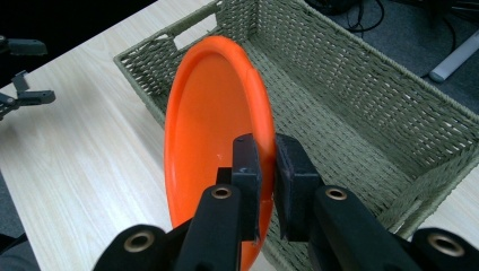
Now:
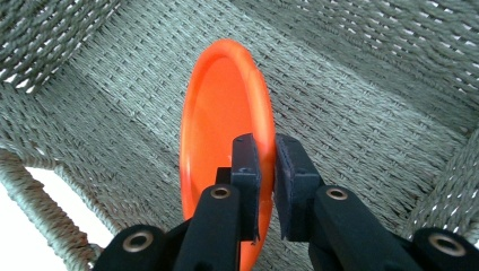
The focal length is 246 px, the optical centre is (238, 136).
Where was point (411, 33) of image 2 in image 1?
[389, 115]
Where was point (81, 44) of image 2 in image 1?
hidden
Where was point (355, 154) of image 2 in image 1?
[349, 178]
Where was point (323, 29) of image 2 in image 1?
[340, 102]
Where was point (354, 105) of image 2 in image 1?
[352, 150]
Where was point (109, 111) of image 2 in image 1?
hidden
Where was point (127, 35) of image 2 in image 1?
hidden
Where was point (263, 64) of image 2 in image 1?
[301, 114]
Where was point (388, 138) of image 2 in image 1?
[369, 173]
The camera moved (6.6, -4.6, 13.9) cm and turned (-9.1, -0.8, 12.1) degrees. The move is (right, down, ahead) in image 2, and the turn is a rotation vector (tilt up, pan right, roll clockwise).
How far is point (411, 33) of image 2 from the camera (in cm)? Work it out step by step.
Match in image 1: (389, 115)
Lens distortion: small
Without the rotation = (389, 115) rotated by (9.1, 0.8, -12.1) degrees = (387, 41)
Disparity in x = 387 - 411 = -24 px
Pixels from centre = 387 - 238 = 149 px
Depth = (focal length * move right - pixels from centre * move ahead) / disparity = (246 * 6.6 - 149 * 13.9) / (-24) = (1623.6 - 2071.1) / (-24) = -447.5 / (-24) = 18.6 cm
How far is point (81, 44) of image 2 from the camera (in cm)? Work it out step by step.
Match in image 1: hidden, so can't triangulate
Depth by eye: about 28.5 cm
